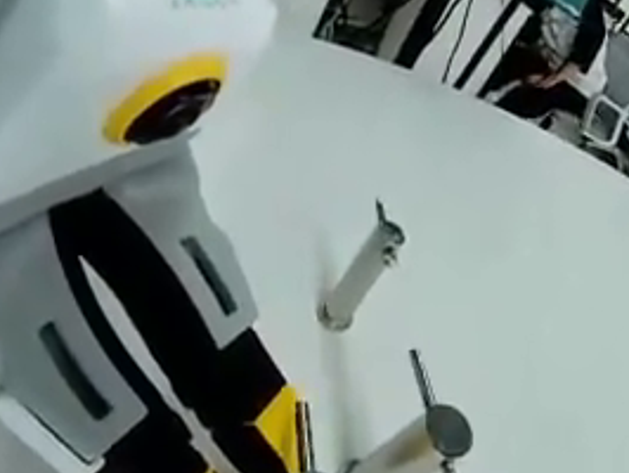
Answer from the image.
<question>Which of point (289, 280) and point (384, 5) is at the greater distance from the camera?
1) point (289, 280) 2) point (384, 5)</question>
<answer>2</answer>
<question>depth of point (464, 367)
1) 12.4 centimeters 2) 111.9 centimeters 3) 53.8 centimeters 4) 25.9 centimeters</question>
<answer>4</answer>
<question>Point (464, 367) to point (514, 365), how far?
1) 4.2 centimeters 2) 1.0 centimeters 3) 2.1 centimeters</question>
<answer>1</answer>
<question>depth of point (190, 284)
1) 7.3 centimeters 2) 14.1 centimeters</question>
<answer>2</answer>
<question>In terms of distance to the camera, which is greater: point (284, 41) or point (540, 433)?
1) point (284, 41) 2) point (540, 433)</question>
<answer>1</answer>
<question>distance from camera to point (514, 365)?
1) 16.0 centimeters 2) 27.6 centimeters</question>
<answer>2</answer>
<question>Could you work out the distance between point (284, 41) and point (540, 433)?
1) 73.2 centimeters 2) 40.8 centimeters 3) 131.3 centimeters</question>
<answer>2</answer>
